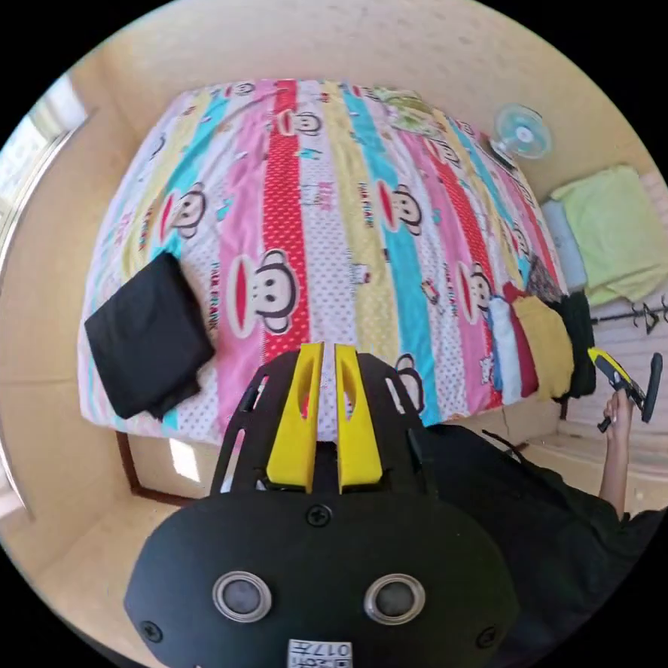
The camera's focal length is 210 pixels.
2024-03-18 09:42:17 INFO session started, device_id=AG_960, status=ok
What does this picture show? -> A gripper with yellow fingers is held in front of a bed with a colorful striped monkey-print sheet, with folded clothes lying on it and a person holding another device at the right.
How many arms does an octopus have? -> An octopus has eight arms.
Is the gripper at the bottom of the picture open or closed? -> Nearly closed, with a small gap.
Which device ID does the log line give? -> The device ID is AG_960.
Give me the range from the camera to the striped cartoon sheet seen at x=340, y=208. Tell me briefly. -> It's about 53.3 centimetres away.
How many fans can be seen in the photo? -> There is one fan.
